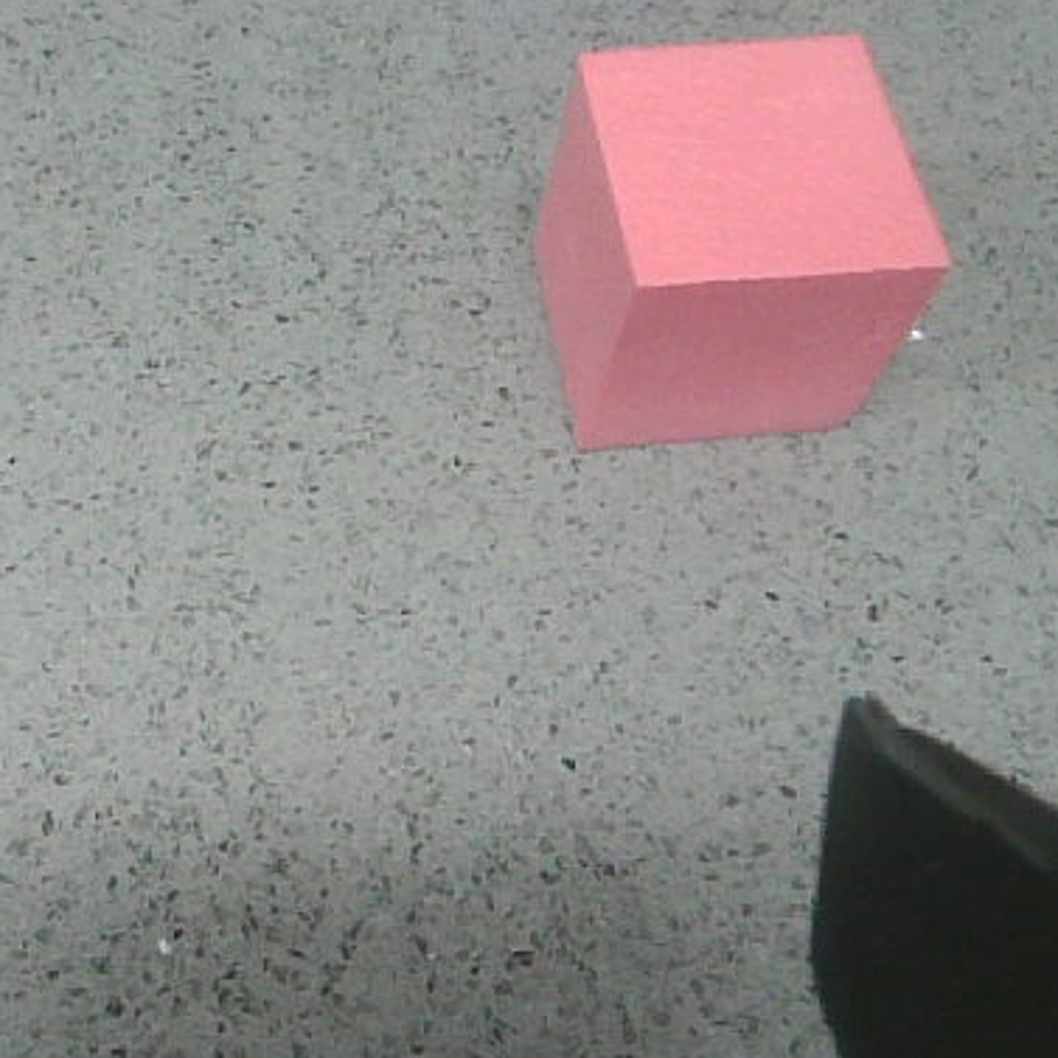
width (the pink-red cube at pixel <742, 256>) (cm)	8.5
